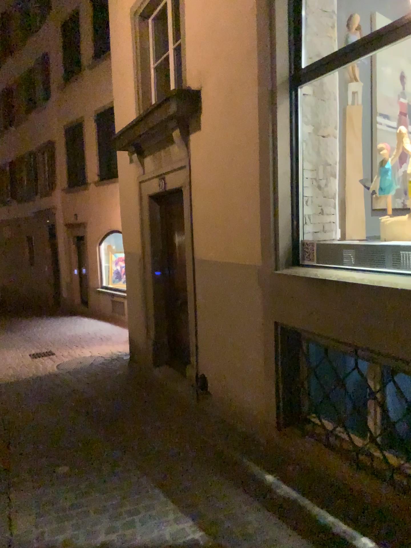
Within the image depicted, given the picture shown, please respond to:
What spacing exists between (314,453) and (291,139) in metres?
2.23

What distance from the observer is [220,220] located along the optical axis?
408 centimetres

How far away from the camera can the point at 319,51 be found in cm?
368

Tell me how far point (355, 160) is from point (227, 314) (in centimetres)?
169

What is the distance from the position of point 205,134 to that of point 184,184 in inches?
26.7

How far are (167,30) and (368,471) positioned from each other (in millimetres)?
4634

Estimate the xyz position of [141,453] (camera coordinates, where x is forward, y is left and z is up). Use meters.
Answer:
(3.55, 0.49, -1.45)

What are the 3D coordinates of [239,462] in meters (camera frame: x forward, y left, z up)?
(3.30, -0.25, -1.40)

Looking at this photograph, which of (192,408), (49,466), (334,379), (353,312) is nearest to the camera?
(353,312)

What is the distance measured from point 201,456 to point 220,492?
560 millimetres

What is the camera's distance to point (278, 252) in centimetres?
336

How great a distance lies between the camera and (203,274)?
14.8 ft

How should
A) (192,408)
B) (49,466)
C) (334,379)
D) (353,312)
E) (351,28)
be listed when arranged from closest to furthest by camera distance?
(353,312) < (334,379) < (49,466) < (351,28) < (192,408)

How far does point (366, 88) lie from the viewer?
3402mm

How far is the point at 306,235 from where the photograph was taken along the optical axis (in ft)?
12.2

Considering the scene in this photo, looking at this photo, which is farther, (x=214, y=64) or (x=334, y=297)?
(x=214, y=64)

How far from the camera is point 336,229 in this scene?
11.7ft

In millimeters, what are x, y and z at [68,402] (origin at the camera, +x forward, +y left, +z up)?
(4848, 1446, -1429)

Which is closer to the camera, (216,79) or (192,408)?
(216,79)

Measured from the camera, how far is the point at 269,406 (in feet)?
11.7

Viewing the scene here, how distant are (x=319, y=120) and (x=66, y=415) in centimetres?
356

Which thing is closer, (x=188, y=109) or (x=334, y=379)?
(x=334, y=379)

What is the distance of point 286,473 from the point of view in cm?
307
